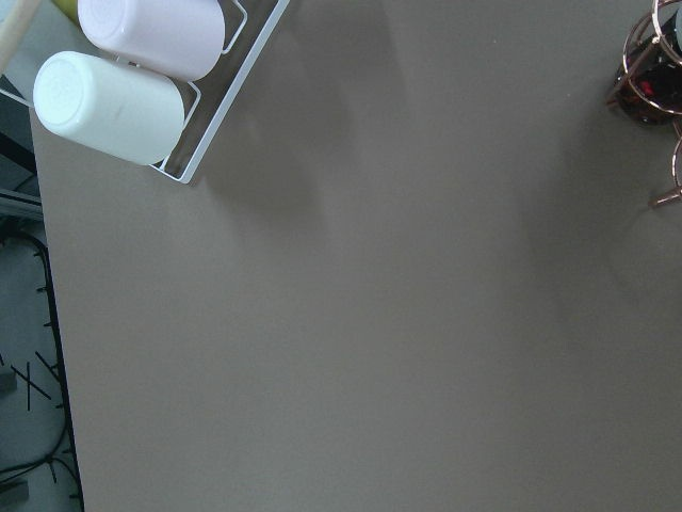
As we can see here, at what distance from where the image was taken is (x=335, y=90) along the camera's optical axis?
1.511 ft

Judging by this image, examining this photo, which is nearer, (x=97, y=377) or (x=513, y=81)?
(x=513, y=81)

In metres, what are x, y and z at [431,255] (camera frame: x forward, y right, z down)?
(0.429, 0.077, -0.003)

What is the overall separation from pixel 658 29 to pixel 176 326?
44.6 cm

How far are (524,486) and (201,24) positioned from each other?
0.443 meters

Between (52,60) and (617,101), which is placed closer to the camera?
(52,60)

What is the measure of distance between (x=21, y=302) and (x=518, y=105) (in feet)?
4.922

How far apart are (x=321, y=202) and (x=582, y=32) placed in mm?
264

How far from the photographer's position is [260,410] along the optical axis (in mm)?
452

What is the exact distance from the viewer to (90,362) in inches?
19.47

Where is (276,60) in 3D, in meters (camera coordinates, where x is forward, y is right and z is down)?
(0.477, -0.062, -0.191)

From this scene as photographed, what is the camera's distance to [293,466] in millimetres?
441

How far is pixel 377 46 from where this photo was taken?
45.5 centimetres

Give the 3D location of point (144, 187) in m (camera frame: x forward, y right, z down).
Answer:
(0.497, -0.198, -0.072)

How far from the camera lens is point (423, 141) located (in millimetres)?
438

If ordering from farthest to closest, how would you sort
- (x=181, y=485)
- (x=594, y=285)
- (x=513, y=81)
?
(x=181, y=485)
(x=513, y=81)
(x=594, y=285)

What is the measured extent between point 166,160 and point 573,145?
369 millimetres

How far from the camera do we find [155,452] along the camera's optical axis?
1.546ft

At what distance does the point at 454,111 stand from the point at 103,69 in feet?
0.915

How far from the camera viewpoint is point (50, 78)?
0.335m

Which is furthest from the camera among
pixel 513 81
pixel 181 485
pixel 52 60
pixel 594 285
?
pixel 181 485

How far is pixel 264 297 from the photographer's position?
460 millimetres

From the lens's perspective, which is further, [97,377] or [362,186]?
[97,377]
